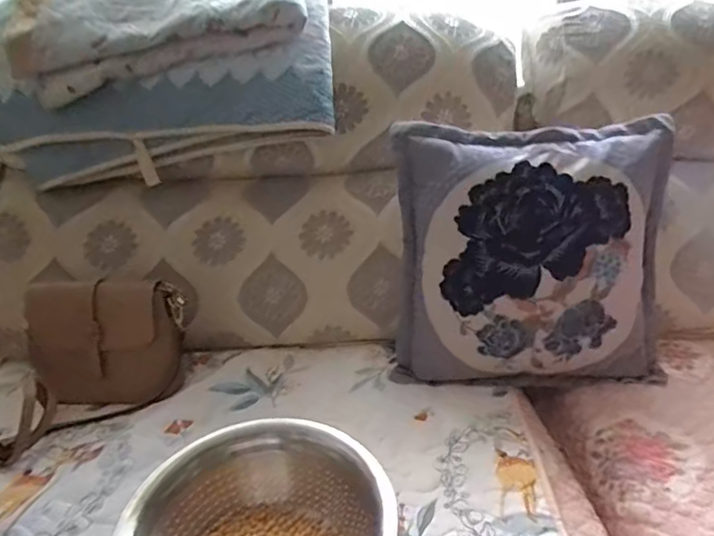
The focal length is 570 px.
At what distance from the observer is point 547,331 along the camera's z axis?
0.795 metres

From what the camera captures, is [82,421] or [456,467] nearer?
[456,467]

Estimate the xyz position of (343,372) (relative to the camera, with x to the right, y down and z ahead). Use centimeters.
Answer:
(-2.1, 16.2, 87.2)

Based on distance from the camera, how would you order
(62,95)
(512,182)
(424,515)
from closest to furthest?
(424,515), (512,182), (62,95)

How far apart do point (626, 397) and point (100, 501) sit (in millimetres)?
711

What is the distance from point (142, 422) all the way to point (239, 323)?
0.226 meters

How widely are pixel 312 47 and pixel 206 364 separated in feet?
1.727

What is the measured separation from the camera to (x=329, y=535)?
1.965ft

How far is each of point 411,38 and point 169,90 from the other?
409 millimetres

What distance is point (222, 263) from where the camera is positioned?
93.6 cm

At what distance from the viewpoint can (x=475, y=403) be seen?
801mm

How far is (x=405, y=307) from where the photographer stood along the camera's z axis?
85.8 cm

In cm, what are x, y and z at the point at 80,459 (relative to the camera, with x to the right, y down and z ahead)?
(-35.8, 24.7, 72.8)

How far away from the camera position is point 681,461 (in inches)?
27.04

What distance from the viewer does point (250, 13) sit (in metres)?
0.858

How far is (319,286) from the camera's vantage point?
0.924 m

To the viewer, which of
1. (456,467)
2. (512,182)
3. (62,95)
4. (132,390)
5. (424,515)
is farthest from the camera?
(62,95)

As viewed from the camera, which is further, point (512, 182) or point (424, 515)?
point (512, 182)

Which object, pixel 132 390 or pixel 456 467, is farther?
pixel 132 390

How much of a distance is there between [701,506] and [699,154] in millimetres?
584

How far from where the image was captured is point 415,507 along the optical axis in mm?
634

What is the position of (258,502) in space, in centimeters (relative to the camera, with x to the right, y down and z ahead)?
(-11.2, 26.5, 63.7)

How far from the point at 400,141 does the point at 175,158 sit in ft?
1.299
